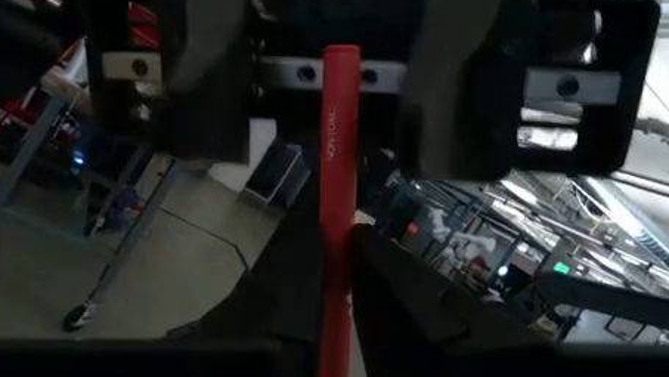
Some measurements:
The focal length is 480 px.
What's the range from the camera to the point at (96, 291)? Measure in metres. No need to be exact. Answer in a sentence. The camera is 2.3 m from the point at (96, 291).
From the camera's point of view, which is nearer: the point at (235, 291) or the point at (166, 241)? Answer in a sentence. The point at (235, 291) is nearer.
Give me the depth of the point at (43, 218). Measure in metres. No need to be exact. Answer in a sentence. I'd estimate 2.7 m.
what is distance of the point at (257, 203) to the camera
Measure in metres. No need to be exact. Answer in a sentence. I'd estimate 6.0 m.
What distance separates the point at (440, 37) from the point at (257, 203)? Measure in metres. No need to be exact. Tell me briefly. Best guess: 5.9 m.
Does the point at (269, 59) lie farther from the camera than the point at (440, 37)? yes
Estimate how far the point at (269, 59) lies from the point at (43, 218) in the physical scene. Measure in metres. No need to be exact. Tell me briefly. 3.0 m
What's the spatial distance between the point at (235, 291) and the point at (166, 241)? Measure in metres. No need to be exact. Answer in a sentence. The distance is about 4.1 m.
